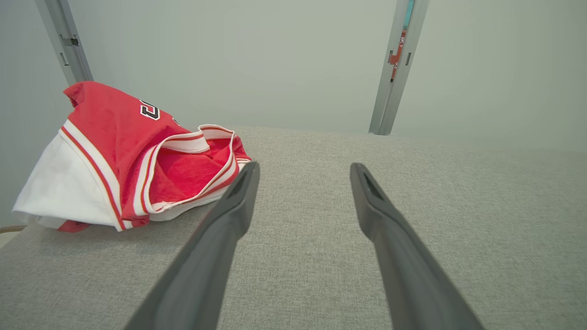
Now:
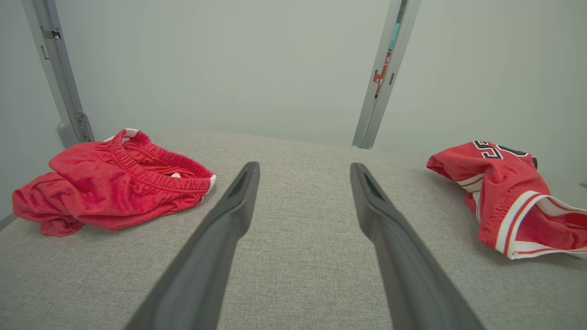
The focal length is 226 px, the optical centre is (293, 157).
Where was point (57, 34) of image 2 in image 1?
[75, 41]
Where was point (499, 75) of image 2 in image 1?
[530, 46]
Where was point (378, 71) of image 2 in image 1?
[393, 52]
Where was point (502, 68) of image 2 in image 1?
[533, 39]
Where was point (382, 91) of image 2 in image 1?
[399, 74]
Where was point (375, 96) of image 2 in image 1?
[391, 80]
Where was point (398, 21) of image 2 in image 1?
out of view
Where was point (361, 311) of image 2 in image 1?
[368, 307]
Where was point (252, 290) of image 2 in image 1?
[252, 284]
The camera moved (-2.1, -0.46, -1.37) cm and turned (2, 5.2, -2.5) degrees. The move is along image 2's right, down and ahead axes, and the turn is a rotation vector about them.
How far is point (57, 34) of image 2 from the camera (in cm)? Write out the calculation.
In image 1: (75, 41)
Lens distortion: too large to triangulate
Depth by eye ≈ 63.7 cm
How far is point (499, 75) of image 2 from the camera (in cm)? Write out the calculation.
In image 1: (530, 46)
Lens distortion: too large to triangulate
Depth by eye ≈ 67.8 cm
